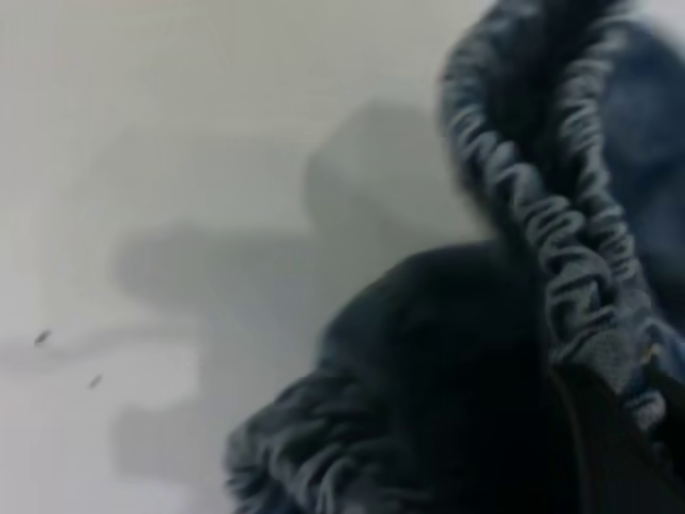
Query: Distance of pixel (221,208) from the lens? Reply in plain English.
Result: The distance between the lens and pixel (221,208) is 289 millimeters.
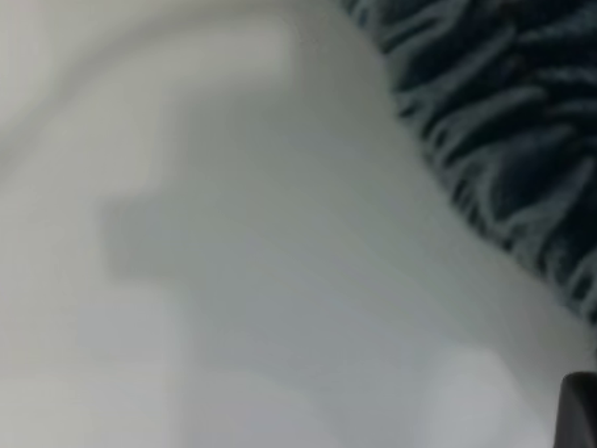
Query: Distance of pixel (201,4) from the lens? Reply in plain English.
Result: The distance between the lens and pixel (201,4) is 171 millimeters.
